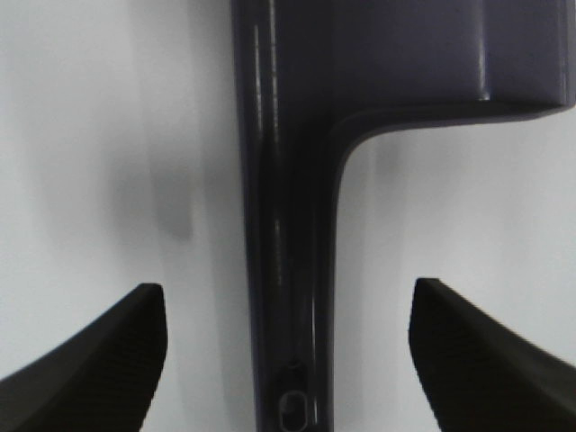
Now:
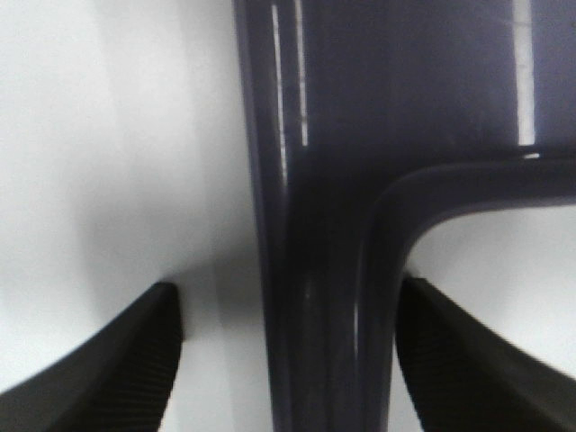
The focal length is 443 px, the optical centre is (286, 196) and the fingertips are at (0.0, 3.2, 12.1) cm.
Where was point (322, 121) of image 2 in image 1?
[287, 76]
